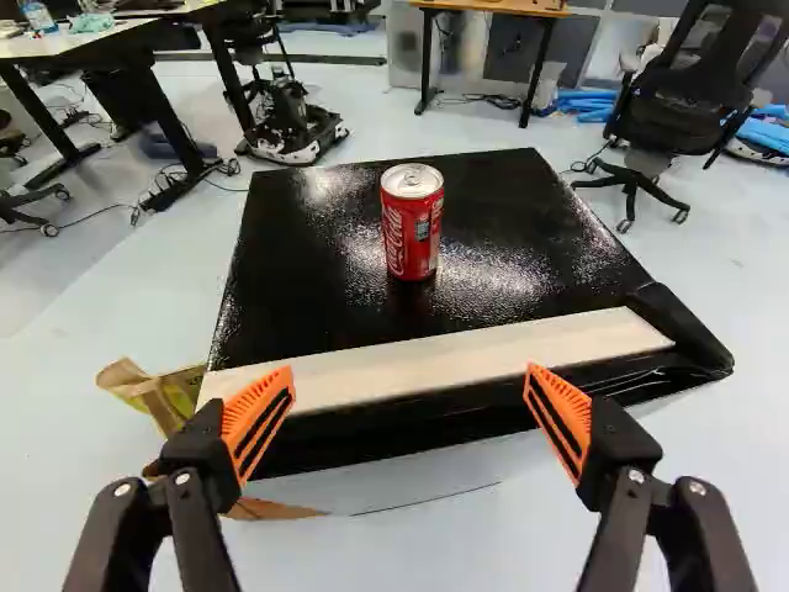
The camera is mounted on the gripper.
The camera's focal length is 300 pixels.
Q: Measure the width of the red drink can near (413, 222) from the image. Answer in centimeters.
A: 5.5cm
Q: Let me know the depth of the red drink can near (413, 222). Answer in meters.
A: 0.262m
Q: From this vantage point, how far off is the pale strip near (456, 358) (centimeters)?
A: 26.9cm
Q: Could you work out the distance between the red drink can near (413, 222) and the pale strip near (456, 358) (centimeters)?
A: 12.8cm
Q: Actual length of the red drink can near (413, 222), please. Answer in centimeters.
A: 11.4cm
